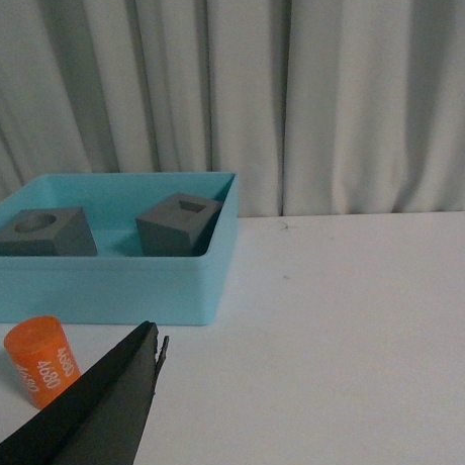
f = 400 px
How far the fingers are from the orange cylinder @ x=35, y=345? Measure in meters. roughly 0.334 m
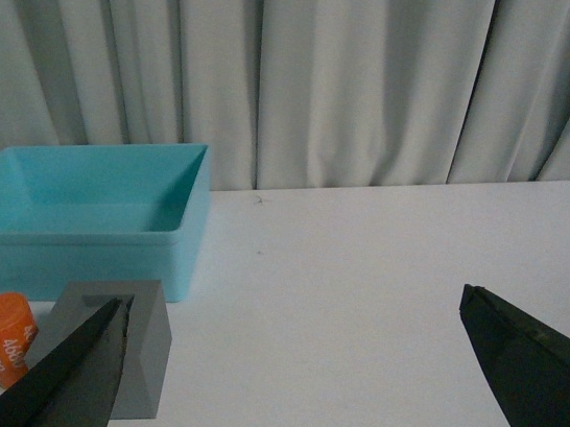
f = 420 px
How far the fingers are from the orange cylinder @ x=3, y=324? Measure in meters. roughly 0.333 m
